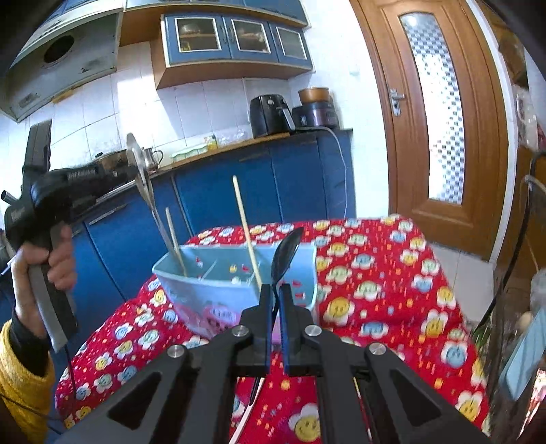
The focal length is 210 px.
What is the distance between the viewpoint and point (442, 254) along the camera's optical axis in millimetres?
1056

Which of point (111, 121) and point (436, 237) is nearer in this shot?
point (111, 121)

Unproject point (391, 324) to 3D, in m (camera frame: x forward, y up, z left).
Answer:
(0.223, -0.112, -0.152)

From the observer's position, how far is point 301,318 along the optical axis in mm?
88

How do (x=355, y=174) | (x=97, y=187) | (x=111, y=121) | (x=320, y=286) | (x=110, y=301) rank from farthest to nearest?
(x=355, y=174), (x=111, y=121), (x=110, y=301), (x=320, y=286), (x=97, y=187)

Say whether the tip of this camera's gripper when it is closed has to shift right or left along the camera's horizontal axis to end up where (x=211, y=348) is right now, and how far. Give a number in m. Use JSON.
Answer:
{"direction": "left", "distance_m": 0.024}

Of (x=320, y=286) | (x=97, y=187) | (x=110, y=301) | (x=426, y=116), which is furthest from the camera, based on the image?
(x=426, y=116)

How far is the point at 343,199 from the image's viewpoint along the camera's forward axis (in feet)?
4.81

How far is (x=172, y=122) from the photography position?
103.1 centimetres

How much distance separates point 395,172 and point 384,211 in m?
0.33

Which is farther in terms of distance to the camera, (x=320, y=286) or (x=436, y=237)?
(x=436, y=237)

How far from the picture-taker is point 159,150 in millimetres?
965

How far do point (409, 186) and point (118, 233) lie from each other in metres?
1.63

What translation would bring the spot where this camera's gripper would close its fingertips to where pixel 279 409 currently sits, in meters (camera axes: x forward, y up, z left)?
(0.024, -0.130, -0.004)

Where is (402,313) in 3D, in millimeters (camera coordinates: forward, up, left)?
(220, -98, -166)

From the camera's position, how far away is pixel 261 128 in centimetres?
115.9

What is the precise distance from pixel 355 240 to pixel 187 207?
0.64 m

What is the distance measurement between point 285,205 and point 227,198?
350 millimetres

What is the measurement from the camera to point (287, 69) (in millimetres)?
1165

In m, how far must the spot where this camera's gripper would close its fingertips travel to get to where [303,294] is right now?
0.12

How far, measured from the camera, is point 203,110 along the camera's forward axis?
3.705ft

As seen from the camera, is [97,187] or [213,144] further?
[213,144]

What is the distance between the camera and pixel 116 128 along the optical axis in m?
0.82

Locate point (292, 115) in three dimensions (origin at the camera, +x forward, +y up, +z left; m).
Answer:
(1.328, 0.876, -0.137)

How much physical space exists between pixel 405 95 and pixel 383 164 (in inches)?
20.95

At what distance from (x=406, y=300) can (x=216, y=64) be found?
4.279 feet

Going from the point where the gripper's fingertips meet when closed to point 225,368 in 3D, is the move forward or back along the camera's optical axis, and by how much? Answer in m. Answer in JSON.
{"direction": "back", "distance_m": 0.073}
